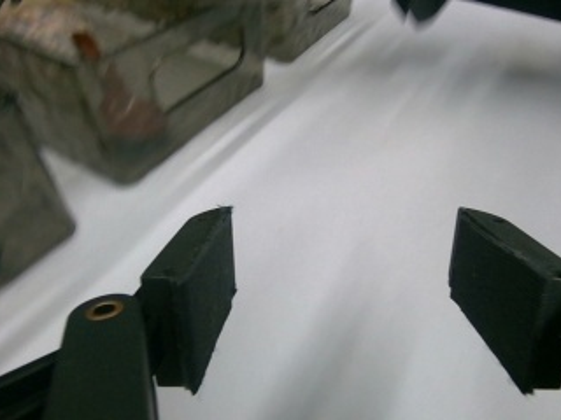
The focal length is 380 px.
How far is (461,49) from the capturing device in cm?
37.4

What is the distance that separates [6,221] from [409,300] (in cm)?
18.6

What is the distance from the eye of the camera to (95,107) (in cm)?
19.3

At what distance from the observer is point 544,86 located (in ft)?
1.088

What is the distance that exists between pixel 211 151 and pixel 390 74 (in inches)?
7.24

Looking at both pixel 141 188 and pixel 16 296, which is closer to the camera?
pixel 16 296

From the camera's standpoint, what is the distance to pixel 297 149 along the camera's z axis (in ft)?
0.852

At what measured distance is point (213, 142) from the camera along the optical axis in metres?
0.261

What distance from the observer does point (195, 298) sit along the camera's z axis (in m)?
0.074

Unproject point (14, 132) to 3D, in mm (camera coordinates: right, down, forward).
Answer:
(-105, -31, 158)

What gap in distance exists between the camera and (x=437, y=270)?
19.7 centimetres

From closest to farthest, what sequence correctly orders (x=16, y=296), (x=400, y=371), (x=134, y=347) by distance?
(x=134, y=347), (x=400, y=371), (x=16, y=296)

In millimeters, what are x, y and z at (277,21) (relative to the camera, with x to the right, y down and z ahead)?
(-2, -154, 311)

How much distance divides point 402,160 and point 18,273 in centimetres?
22.7

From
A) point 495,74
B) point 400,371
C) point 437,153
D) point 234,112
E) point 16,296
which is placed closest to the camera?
point 400,371

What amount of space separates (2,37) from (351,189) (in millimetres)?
194

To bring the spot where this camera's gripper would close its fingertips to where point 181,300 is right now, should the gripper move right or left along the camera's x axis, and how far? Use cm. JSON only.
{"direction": "left", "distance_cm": 3.6}

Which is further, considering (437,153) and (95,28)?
(95,28)

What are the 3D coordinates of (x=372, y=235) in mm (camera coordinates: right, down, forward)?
(52, 14, 212)

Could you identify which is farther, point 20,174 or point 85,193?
point 85,193

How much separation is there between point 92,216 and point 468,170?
23.6 centimetres

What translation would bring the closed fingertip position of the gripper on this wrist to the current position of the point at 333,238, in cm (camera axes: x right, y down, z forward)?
(1.1, 0.8, 9.7)

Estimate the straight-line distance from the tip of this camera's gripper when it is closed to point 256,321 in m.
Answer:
0.083

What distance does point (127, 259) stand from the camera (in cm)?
19.7

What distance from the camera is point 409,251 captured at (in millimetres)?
205

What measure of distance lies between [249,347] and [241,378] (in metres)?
0.014

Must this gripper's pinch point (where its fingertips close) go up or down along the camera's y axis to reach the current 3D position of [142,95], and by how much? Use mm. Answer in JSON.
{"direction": "up", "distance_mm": 68}
